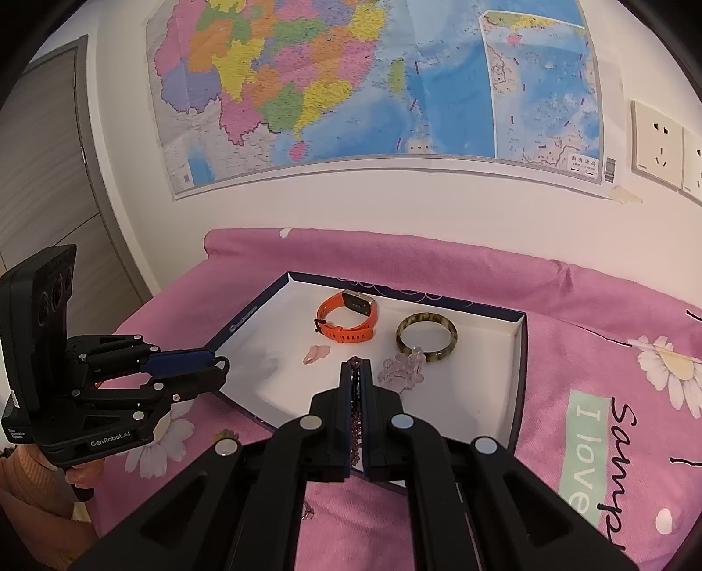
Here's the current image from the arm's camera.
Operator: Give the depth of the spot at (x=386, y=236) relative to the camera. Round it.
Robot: The camera is 0.37 m from the spot at (x=386, y=236).
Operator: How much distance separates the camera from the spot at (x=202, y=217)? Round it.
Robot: Around 0.59 m.
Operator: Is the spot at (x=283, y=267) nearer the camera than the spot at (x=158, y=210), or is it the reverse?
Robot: The spot at (x=283, y=267) is closer.
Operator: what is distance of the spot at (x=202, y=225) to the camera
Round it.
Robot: Around 0.61 m.
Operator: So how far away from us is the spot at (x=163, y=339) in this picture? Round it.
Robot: 0.33 m.
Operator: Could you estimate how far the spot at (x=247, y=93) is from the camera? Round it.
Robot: Close to 0.32 m.
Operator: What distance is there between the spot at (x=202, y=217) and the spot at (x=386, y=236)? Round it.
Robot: Estimated: 0.51 m.
